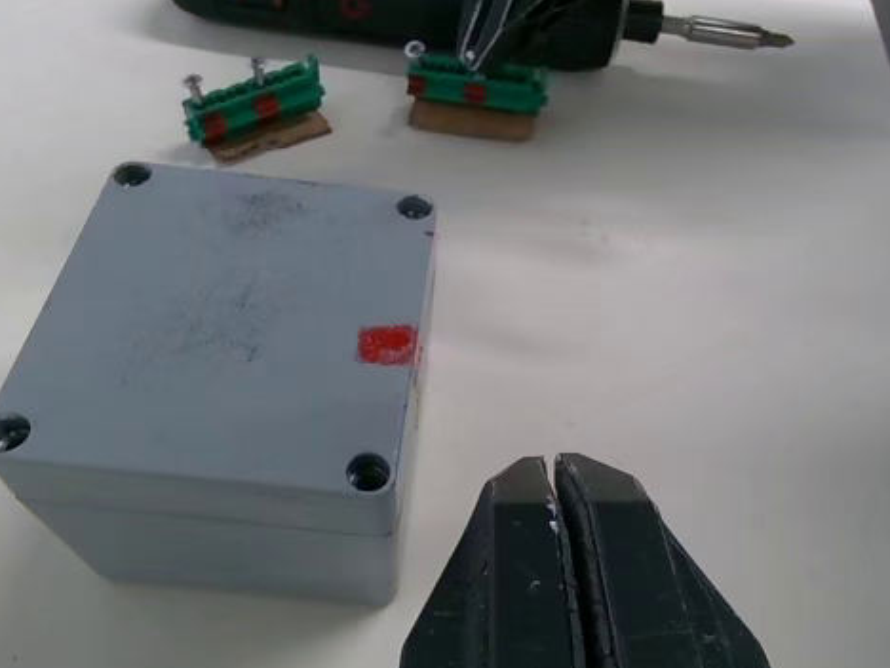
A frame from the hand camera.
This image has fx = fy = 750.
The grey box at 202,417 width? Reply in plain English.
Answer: Probably around 70 millimetres.
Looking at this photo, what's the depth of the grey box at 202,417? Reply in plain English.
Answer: 129 millimetres from the camera.
